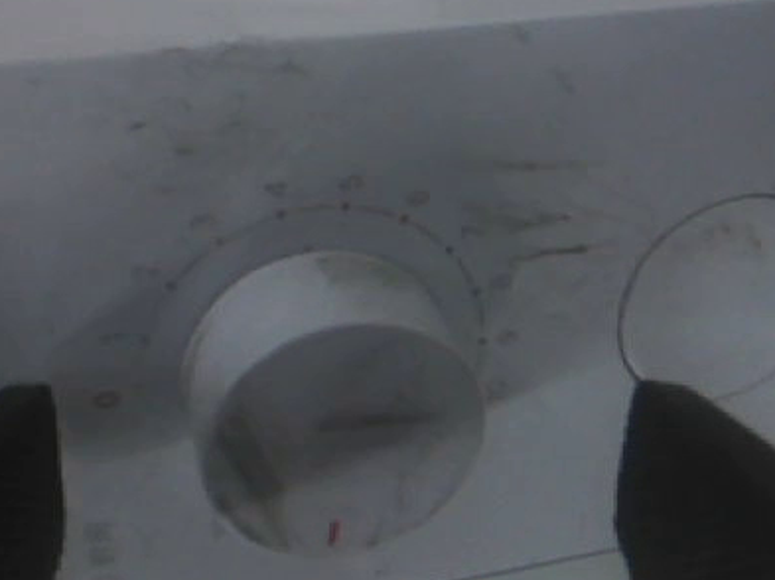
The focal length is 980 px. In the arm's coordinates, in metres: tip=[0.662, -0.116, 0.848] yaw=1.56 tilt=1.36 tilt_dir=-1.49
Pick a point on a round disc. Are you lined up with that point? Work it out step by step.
Round disc: pixel (728, 281)
Spot straight below the gripper: (336, 457)
Gap right in the image ~ -0.017 m, after correcting for the viewing angle (in raw pixels, the point is right of the landing spot)
Gap up in the image ~ 0.008 m
Image right, in the arm's axes = (cos(yaw), sin(yaw)) = (cos(1.56), sin(1.56)) = (0.011, 1.000)
Image up, in the arm's axes = (-sin(yaw), cos(yaw)) = (-1.000, 0.011)
Move = gap right * image right + gap up * image up = -0.017 * (0.011, 1.000) + 0.008 * (-1.000, 0.011) = (-0.008, -0.017) m
New position = tip + move = (0.662, -0.116) + (-0.008, -0.017) = (0.654, -0.133) m
Length of the move = sqrt((-0.008)**2 + (-0.017)**2) = 0.019 m
Lined up (within 0.02 m)? 0.019 < 0.02, so yes
